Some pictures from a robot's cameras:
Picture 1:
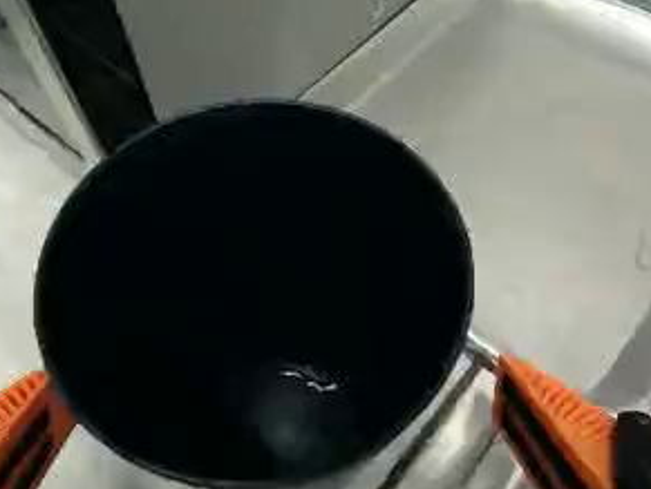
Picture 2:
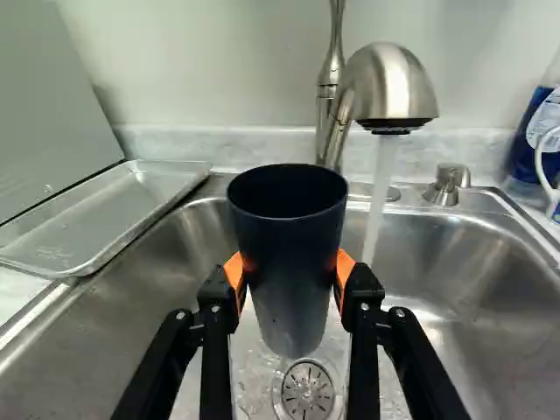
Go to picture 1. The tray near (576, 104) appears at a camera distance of 37cm.
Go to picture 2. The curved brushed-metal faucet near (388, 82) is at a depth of 13cm.
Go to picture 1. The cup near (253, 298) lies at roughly 20cm from the camera.
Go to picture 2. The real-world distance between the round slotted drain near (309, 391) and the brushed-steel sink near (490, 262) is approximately 34cm.
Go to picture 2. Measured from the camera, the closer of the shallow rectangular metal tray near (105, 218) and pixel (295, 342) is pixel (295, 342).
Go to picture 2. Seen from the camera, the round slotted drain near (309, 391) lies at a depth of 34cm.
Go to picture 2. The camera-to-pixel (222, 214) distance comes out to 41cm.
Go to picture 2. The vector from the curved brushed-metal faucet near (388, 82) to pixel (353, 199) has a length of 25cm.
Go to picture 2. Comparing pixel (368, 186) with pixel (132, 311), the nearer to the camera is pixel (132, 311).
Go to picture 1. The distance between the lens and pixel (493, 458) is 25cm.
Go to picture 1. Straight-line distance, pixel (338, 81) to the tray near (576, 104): 16cm.
